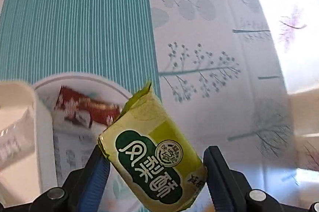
1. Need the closer of the round plate at <96, 84> and the green snack packet at <153, 158> to the camera.
the green snack packet
2. Please tell me the depth of the table at <82, 22> as seen from the camera. No need to be exact.
30 cm
3. Teleop here, how wide is the green snack packet at <153, 158> so I can set the jaws? No need to be exact.
4 cm
